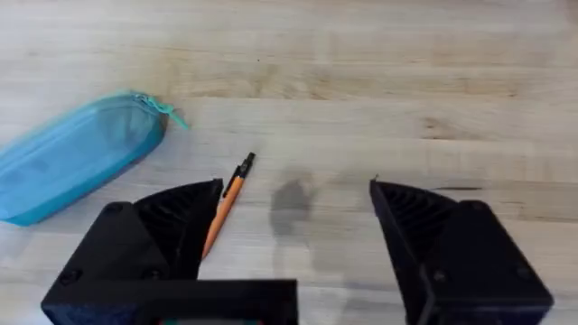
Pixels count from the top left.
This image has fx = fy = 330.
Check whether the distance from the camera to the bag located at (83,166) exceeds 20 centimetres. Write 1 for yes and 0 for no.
1
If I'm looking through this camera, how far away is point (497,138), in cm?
It's 39.0 centimetres away.
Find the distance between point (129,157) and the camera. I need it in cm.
Maybe 40.1 centimetres.
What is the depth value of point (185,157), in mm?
Looks like 419 millimetres.
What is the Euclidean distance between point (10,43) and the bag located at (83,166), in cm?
Straight line: 24.2 centimetres.
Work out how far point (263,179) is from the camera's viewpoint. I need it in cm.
Maybe 40.7 centimetres.
